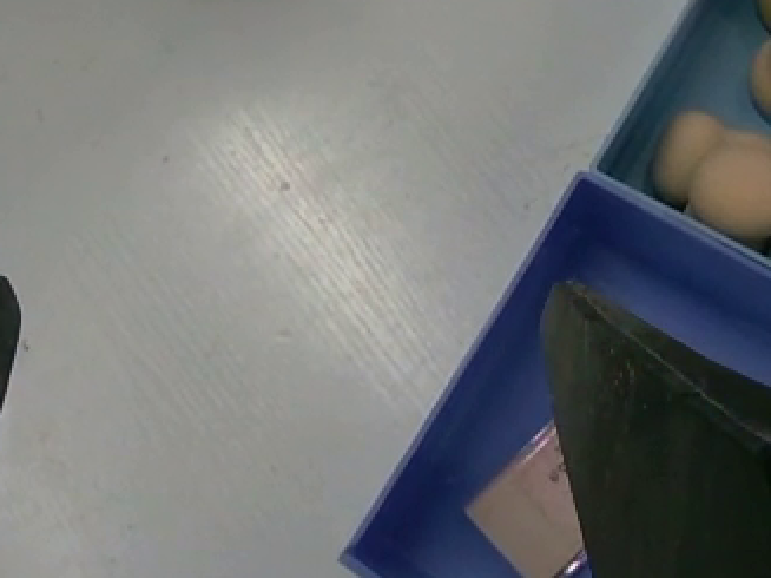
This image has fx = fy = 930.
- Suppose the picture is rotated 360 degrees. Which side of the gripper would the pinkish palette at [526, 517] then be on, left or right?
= right
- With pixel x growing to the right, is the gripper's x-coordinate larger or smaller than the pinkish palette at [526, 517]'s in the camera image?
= smaller
